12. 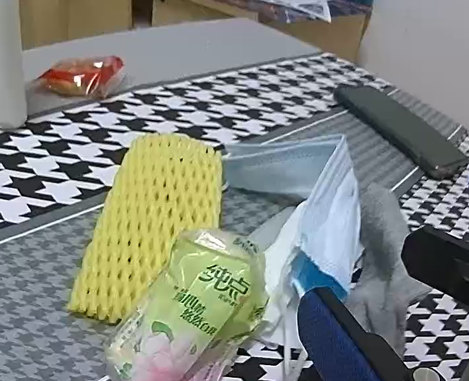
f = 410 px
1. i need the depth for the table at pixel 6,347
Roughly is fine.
0.16 meters
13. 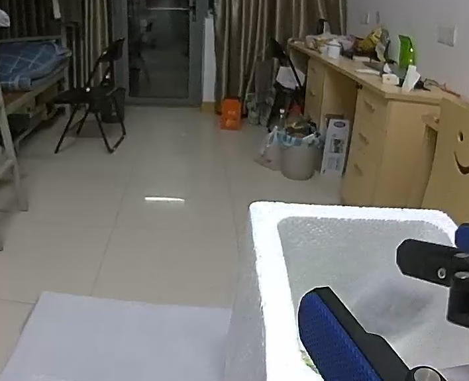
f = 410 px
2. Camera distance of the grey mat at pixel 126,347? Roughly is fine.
0.35 meters
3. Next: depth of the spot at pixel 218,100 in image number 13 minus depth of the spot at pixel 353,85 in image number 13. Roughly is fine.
1.22 meters
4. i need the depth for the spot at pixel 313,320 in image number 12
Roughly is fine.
0.11 meters
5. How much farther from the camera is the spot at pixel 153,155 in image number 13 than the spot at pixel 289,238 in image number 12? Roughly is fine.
2.47 meters
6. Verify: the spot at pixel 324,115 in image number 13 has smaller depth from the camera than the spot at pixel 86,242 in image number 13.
no
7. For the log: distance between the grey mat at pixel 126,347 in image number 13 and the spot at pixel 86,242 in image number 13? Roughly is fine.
1.48 meters
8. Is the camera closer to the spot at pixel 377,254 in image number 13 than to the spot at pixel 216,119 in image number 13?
yes
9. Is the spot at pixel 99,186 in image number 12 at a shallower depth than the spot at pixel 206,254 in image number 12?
no
